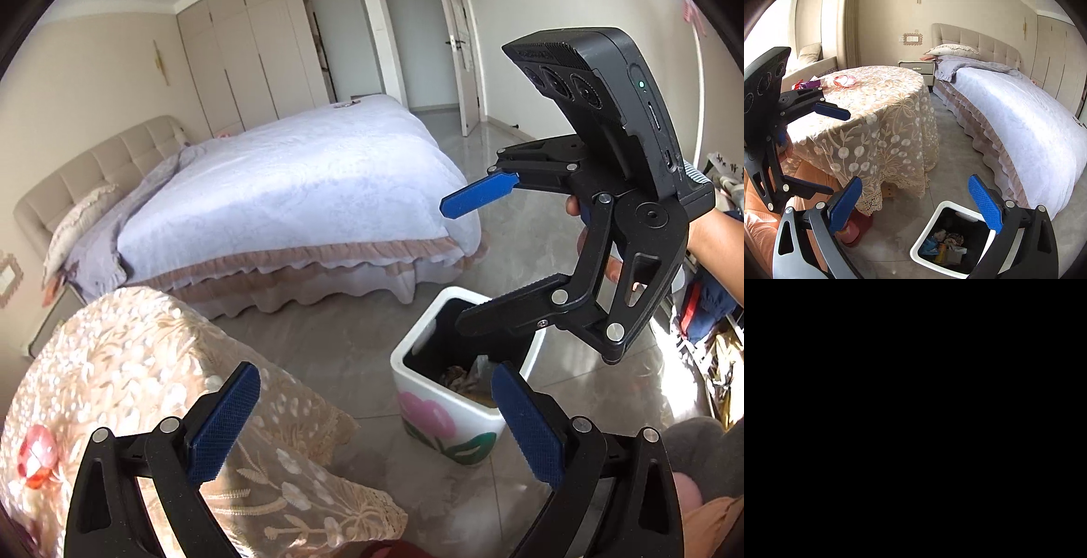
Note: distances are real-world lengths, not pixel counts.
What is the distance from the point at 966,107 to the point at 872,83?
76.8 cm

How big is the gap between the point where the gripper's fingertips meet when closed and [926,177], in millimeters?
651

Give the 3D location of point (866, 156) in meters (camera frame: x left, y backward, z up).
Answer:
(0.106, -0.273, -0.034)

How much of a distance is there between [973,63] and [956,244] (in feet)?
4.88

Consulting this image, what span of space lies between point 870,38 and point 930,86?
1163 millimetres

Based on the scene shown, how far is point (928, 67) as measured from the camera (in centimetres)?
153.5

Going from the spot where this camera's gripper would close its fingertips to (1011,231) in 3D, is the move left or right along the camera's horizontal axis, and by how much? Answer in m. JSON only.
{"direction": "right", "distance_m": 0.050}

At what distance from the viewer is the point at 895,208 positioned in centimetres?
61.6

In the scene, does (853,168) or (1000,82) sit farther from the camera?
(1000,82)

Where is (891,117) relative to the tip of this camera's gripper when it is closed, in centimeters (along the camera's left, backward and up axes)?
(5.2, -15.4, 8.7)

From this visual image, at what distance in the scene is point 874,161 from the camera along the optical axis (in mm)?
306

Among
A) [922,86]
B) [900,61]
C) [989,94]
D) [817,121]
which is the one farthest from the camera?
[900,61]

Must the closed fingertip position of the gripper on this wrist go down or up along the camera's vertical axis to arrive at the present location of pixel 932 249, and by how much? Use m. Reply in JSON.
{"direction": "down", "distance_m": 0.392}

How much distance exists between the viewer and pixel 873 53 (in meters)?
1.56

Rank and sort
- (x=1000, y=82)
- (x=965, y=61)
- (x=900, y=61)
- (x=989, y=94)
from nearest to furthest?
(x=989, y=94) → (x=1000, y=82) → (x=965, y=61) → (x=900, y=61)

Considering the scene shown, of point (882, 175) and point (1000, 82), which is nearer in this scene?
point (882, 175)

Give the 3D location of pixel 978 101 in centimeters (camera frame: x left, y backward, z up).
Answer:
(-43.5, -80.2, 26.9)

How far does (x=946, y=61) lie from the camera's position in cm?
126.1

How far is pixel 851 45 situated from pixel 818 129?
1585 mm

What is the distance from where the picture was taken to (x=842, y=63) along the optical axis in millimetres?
1102

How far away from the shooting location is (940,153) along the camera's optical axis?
0.92 metres

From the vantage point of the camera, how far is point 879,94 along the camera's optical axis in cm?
32.0

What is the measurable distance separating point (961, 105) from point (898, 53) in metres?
1.32

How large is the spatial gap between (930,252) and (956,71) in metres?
1.30

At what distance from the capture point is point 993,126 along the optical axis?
0.67 meters

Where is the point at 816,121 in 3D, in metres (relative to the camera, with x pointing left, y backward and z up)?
(0.208, -0.221, 0.042)

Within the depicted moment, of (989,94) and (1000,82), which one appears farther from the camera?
(1000,82)
